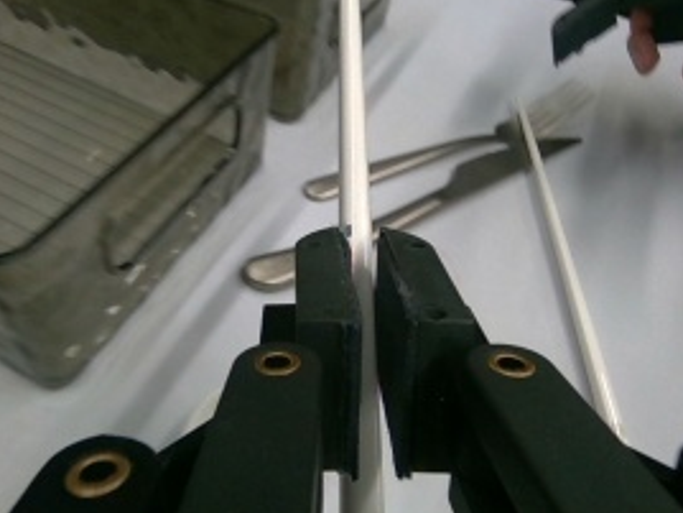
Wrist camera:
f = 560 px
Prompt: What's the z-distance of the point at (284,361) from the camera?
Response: 70 mm

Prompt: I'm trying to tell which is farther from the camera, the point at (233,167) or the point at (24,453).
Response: the point at (233,167)

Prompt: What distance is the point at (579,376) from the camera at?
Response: 239 mm

